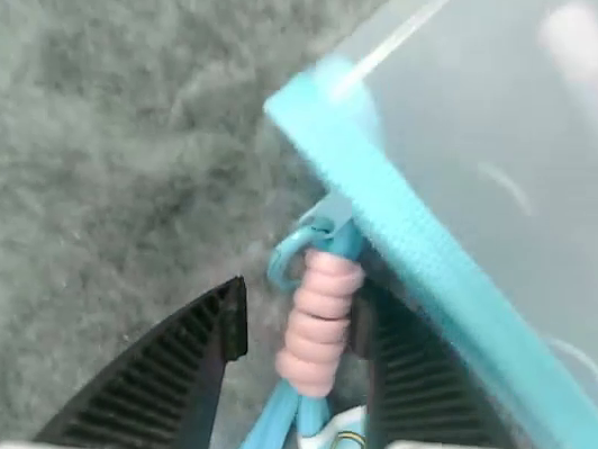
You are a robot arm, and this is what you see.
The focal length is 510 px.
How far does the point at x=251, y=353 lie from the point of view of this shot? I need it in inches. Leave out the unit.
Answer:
5.6
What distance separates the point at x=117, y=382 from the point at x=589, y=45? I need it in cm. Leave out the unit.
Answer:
13.2
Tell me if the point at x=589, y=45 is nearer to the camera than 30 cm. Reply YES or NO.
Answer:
YES.
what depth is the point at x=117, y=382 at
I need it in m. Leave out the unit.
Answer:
0.094
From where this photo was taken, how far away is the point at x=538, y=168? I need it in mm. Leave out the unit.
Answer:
131
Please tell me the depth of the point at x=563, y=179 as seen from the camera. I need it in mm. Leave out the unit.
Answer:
132
